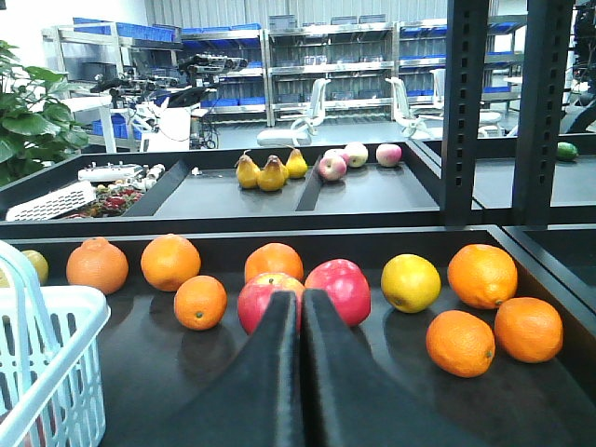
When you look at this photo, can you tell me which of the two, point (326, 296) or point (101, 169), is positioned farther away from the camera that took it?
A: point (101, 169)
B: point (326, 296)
A
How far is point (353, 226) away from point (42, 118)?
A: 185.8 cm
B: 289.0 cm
A
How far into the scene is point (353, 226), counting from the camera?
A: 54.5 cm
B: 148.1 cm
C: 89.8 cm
C
